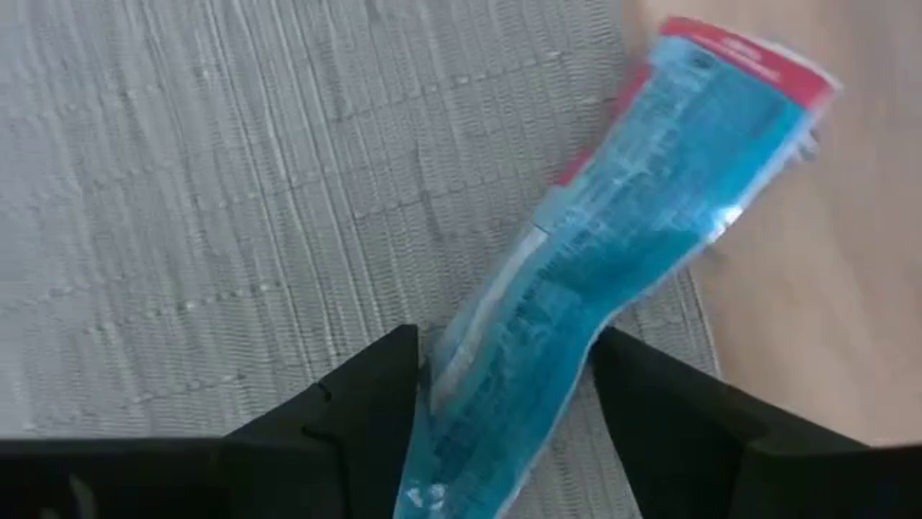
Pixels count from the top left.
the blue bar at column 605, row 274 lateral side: right
